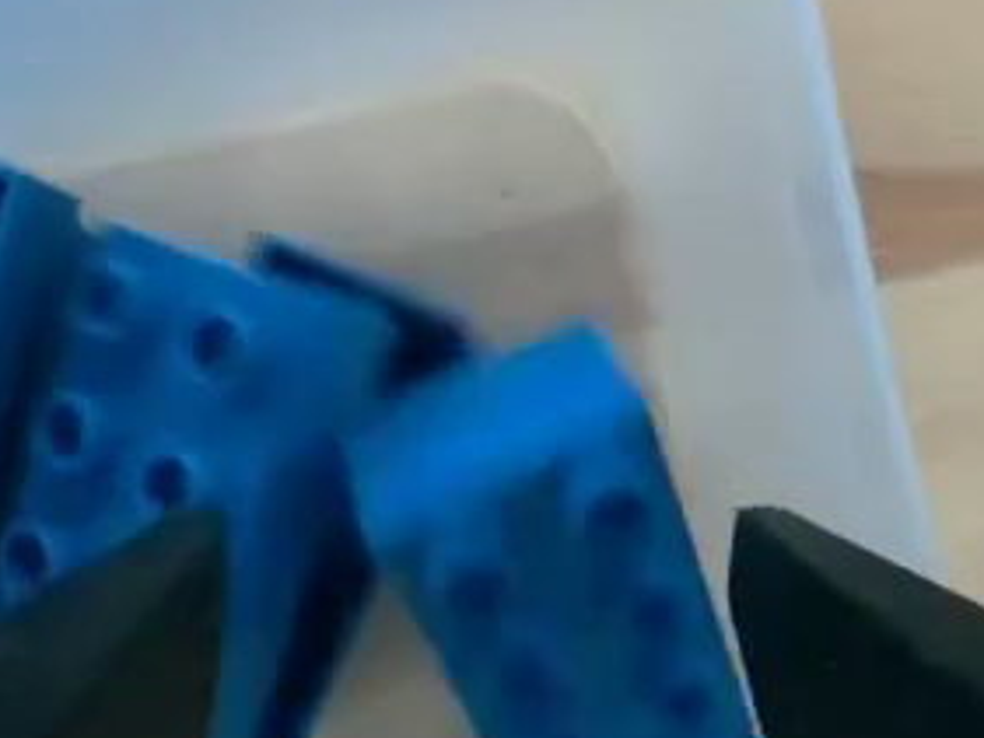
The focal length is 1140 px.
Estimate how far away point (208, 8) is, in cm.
14.5
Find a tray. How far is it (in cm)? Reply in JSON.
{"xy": [740, 145], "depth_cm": 16.8}
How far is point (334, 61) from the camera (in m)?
0.166
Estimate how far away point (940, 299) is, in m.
0.166
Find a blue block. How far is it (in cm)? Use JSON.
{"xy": [548, 585], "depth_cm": 11.6}
